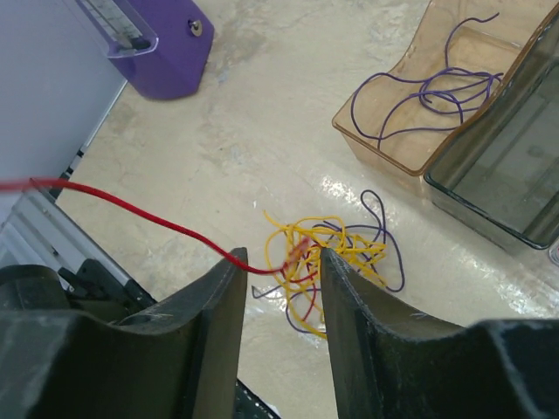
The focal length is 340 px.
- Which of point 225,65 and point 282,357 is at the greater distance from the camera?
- Of point 225,65 and point 282,357, the one sitting further away is point 225,65.
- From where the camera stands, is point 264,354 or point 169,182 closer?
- Measured from the camera, the closer of point 264,354 and point 169,182 is point 264,354.
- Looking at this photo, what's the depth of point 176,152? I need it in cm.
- Point 176,152 lies at roughly 40.8 cm from the camera.
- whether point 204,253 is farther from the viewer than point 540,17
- Yes.
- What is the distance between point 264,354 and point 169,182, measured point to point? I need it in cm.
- Taking depth into account, point 264,354 and point 169,182 are 22.3 cm apart.
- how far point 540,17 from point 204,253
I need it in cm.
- The straight-line distance between point 540,17 and point 204,253 is 35.2 cm.
